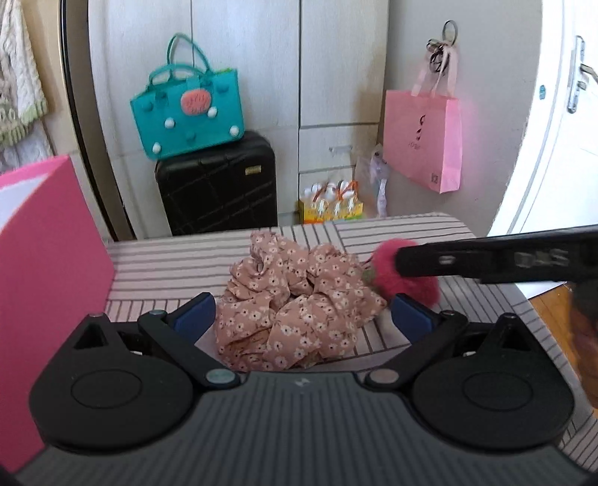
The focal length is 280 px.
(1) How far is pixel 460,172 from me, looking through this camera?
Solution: approx. 67.2 cm
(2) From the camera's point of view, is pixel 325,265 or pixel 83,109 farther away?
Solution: pixel 83,109
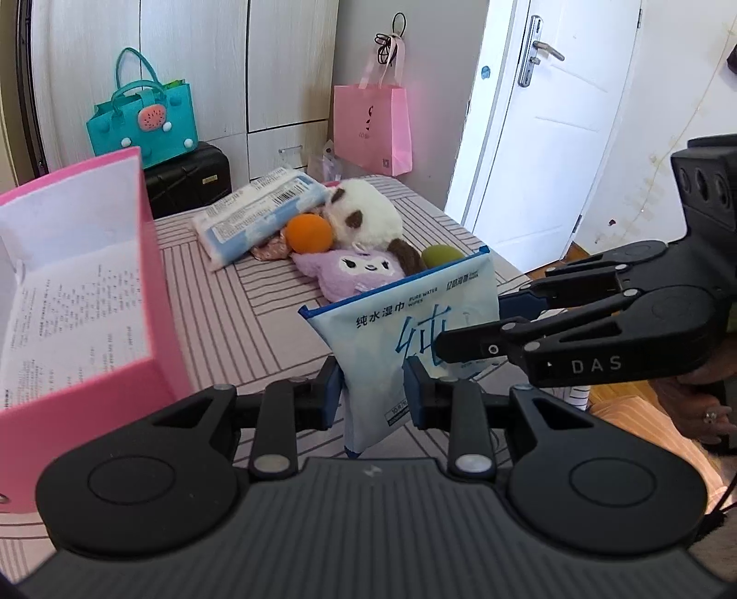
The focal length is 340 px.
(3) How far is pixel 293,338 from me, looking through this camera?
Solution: approx. 26.6 cm
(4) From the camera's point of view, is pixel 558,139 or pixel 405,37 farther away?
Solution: pixel 558,139
